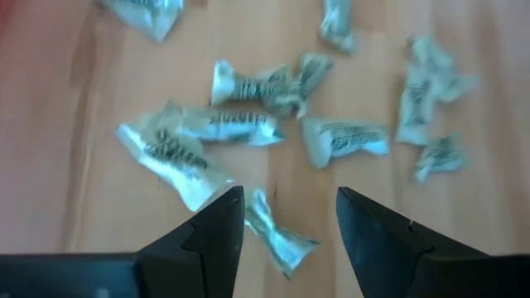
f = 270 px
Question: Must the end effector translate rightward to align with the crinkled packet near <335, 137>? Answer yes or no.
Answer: Yes

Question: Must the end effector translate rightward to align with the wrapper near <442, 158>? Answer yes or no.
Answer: Yes

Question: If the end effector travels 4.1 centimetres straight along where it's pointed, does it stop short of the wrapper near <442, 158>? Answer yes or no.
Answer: Yes

